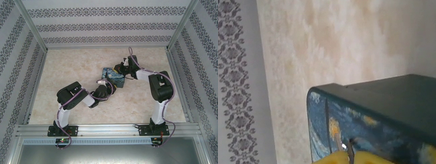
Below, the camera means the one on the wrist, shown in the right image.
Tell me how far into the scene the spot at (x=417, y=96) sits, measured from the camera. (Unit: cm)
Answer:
11.9 centimeters.
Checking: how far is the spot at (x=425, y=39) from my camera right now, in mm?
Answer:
166 millimeters.
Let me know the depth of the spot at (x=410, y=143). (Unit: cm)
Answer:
7.7 centimeters.
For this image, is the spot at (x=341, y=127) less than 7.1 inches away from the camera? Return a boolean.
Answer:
True
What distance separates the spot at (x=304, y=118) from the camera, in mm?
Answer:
432 millimeters.
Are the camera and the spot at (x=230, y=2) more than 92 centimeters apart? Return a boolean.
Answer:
False
